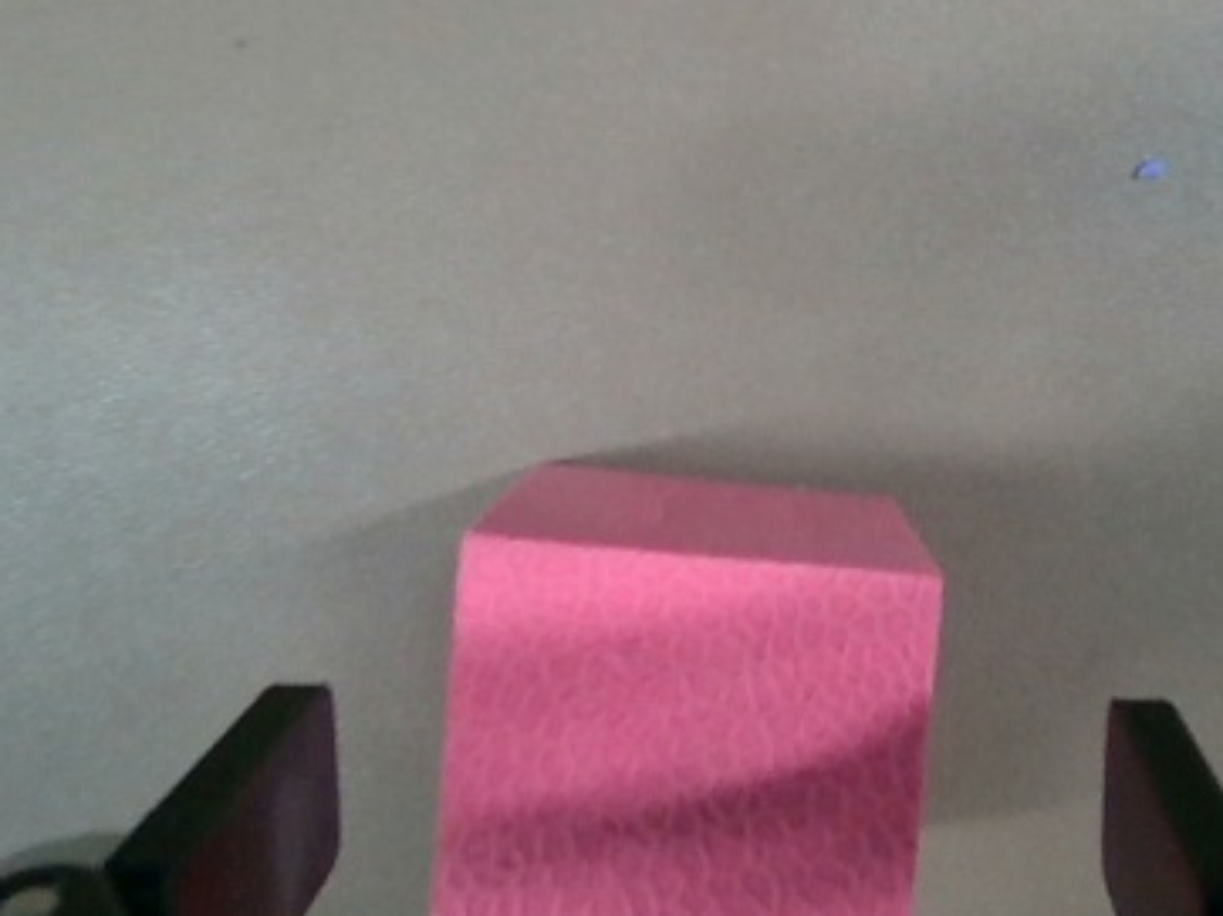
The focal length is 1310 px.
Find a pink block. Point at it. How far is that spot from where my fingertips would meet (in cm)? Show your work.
Where the fingertips would meet: at (722, 766), depth: about 16.4 cm
Pink block: at (694, 670), depth: about 16.1 cm
Forward = object depth - fingertip depth = 16.1 - 16.4 = -0.3 cm
Right of the fingertips: about -0.3 cm
Down from the fingertips: about -1.3 cm
Distance = sqrt(forward^2 + right^2 + down^2) = sqrt((-0.3)^2 + (-0.3)^2 + (-1.3)^2) = 1.4 cm
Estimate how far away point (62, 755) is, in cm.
21.3
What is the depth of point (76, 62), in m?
0.21
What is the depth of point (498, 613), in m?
0.16
